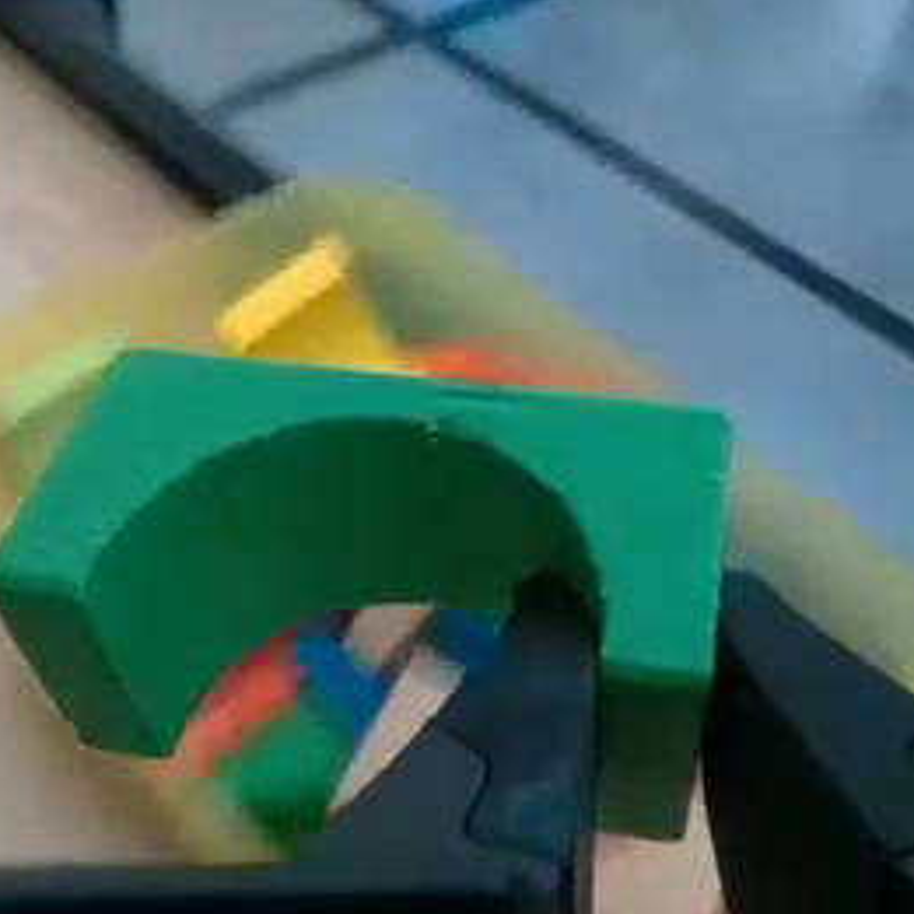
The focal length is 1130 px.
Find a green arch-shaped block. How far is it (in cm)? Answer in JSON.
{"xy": [267, 492], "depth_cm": 10.4}
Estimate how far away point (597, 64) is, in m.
2.04
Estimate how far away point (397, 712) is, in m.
0.21
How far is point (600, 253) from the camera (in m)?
1.67
